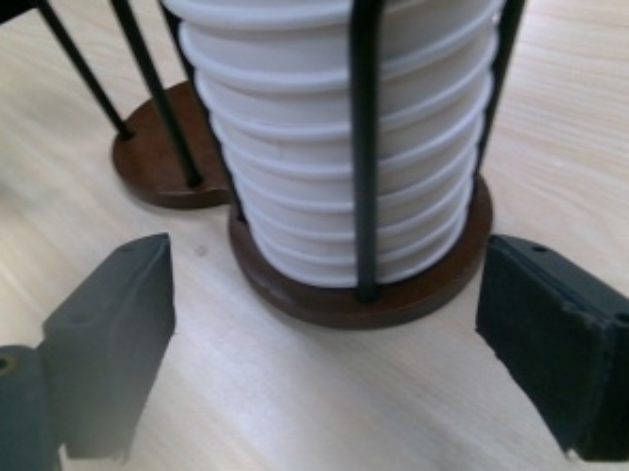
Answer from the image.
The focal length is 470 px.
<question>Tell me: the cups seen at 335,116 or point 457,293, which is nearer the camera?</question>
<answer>The cups seen at 335,116.</answer>
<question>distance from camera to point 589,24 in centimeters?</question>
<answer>27.8 cm.</answer>
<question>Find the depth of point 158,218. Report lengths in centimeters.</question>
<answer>22.1 cm.</answer>
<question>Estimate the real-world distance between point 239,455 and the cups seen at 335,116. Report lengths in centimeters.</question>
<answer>10.8 cm.</answer>
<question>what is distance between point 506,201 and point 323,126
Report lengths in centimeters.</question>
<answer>11.8 cm.</answer>
